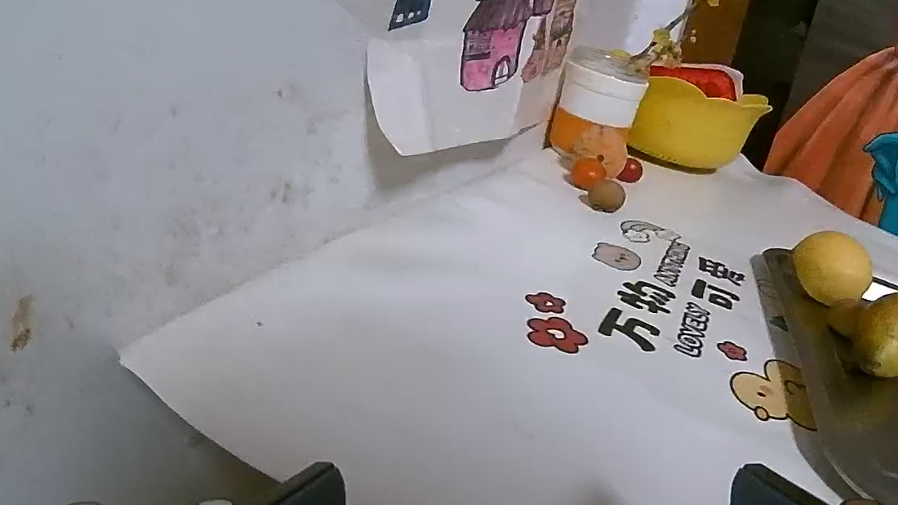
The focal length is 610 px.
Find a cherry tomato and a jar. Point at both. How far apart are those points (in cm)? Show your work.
Cherry tomato: at (589, 169), depth ~ 51.2 cm
Jar: at (602, 92), depth ~ 55.2 cm
Offset across the image ~ 9.0 cm
Depth offset = 55.2 - 51.2 = 4.0 cm
Straight-line distance = sqrt(offset across the image**2 + depth offset**2) = sqrt(9.0**2 + 4.0**2) = 9.8 cm
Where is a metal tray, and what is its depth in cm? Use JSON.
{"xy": [892, 439], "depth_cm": 29.2}
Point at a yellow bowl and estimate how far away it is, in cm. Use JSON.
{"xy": [688, 129], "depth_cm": 61.8}
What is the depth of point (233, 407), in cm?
20.1
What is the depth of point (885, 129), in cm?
89.5
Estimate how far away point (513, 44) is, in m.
0.421
